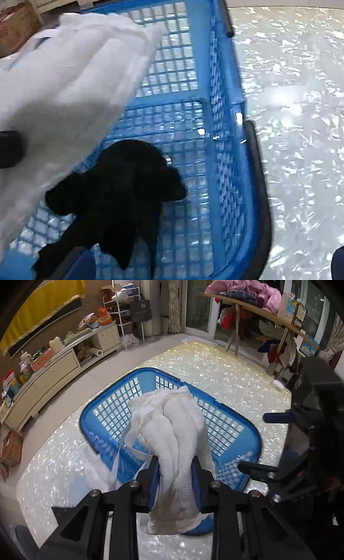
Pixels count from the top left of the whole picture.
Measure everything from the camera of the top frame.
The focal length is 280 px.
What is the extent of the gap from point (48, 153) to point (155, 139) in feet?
0.630

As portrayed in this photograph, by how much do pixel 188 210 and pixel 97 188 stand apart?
106 mm

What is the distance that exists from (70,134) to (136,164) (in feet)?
0.280

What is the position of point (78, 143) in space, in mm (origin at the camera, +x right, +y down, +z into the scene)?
(-45, 1, 129)

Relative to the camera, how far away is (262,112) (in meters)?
0.307

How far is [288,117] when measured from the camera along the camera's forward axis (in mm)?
296

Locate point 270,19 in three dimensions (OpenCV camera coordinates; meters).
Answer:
(0.157, -0.206, 0.420)

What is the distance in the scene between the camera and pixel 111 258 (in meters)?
0.241

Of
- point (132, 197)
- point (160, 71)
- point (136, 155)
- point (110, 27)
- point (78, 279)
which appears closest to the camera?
point (78, 279)

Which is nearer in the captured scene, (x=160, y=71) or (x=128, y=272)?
(x=128, y=272)

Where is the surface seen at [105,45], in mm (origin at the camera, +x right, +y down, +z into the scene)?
(-36, -49, 139)

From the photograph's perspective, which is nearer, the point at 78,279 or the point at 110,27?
the point at 78,279

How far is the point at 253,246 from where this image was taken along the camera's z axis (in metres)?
0.103

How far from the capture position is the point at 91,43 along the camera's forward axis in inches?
5.34

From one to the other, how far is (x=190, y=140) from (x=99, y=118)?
0.181 metres

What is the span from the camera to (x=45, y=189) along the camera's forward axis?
125 millimetres

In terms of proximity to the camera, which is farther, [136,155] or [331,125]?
[331,125]

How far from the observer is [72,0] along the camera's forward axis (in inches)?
59.29

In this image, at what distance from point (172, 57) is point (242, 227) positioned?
8.97 inches

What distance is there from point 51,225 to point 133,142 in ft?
0.329

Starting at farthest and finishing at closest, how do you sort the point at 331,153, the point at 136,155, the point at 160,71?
the point at 160,71 > the point at 331,153 > the point at 136,155

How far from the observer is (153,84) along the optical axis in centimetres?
32.8

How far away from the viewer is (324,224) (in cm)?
21.9
